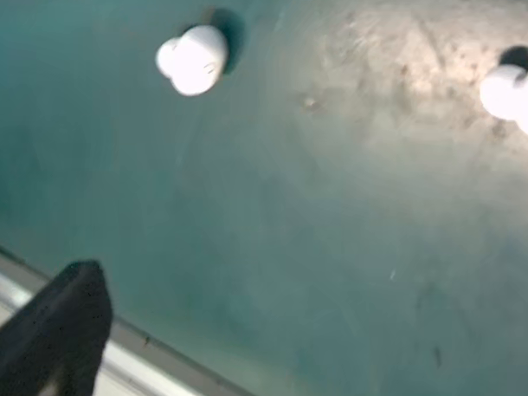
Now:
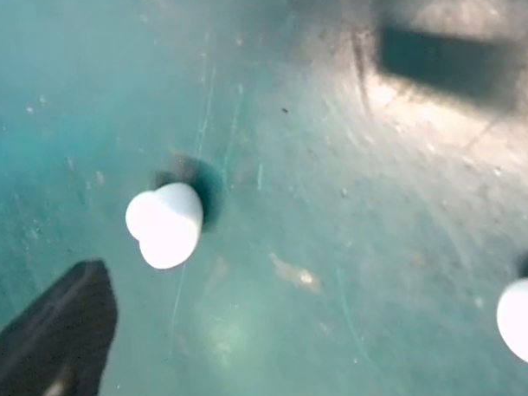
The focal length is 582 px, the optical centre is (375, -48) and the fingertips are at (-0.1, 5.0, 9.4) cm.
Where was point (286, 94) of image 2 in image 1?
out of view
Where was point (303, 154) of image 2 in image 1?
out of view
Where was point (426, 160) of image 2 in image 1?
out of view
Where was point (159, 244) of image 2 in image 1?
[186, 77]
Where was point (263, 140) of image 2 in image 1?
out of view
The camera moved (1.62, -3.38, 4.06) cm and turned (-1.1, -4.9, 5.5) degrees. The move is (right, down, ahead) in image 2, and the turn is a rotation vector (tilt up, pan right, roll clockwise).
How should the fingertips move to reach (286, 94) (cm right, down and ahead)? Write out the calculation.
Match in image 1: out of view, so can't triangulate
Depth ~ 13.0 cm
Right of the camera ~ -2.0 cm
Down from the camera ~ 3.0 cm
Offset = (right, down, depth) - fingertips = (-2.0, 3.0, 13.0) - (-0.1, 5.0, 9.4) = (-1.9, -2.0, 3.6) cm
Between the fingers? no
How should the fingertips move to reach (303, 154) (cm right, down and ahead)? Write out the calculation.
Match in image 1: out of view, so can't triangulate
Depth ~ 13.2 cm
Right of the camera ~ -1.6 cm
Down from the camera ~ 4.3 cm
Offset = (right, down, depth) - fingertips = (-1.6, 4.3, 13.2) - (-0.1, 5.0, 9.4) = (-1.5, -0.7, 3.8) cm
Between the fingers? no
